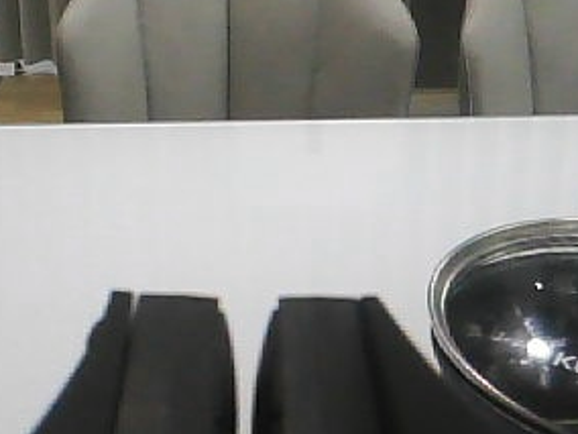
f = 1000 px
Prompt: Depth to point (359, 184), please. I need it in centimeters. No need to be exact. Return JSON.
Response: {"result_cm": 79}

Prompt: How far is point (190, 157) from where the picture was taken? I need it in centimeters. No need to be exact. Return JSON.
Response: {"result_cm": 84}

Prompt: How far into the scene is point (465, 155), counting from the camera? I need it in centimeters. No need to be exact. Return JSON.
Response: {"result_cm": 85}

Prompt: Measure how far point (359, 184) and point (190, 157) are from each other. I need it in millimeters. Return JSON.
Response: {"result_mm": 150}

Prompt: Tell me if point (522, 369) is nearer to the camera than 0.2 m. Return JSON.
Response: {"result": false}

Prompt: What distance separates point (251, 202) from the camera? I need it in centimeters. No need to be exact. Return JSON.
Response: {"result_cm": 75}

